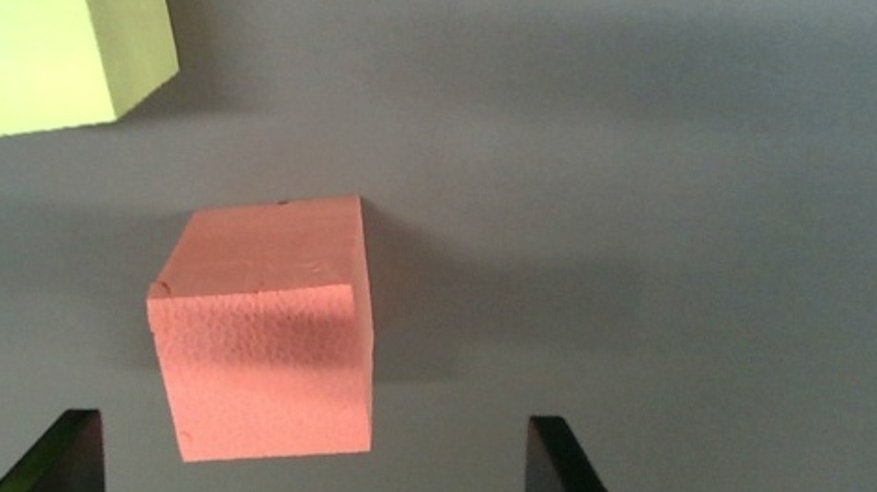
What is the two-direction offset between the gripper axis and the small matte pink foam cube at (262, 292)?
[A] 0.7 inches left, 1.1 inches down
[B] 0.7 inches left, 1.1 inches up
[B]
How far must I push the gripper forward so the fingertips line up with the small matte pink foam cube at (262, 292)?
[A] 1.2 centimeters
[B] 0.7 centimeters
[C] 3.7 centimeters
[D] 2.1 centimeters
[C]
